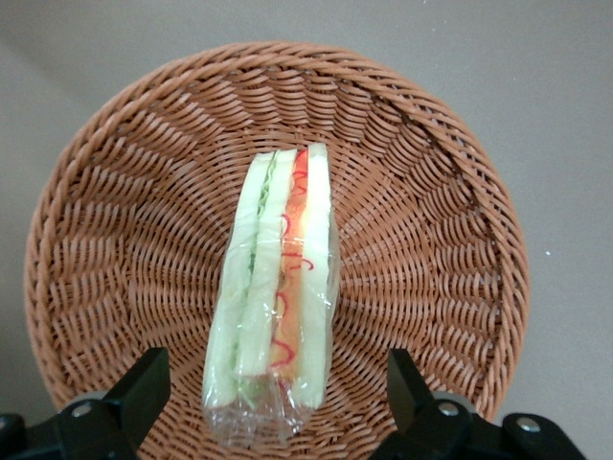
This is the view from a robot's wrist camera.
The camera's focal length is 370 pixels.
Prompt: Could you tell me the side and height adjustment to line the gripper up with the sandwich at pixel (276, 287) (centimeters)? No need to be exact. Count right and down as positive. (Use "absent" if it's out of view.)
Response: [+0, -3]

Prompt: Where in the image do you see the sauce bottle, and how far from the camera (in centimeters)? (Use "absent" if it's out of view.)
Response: absent

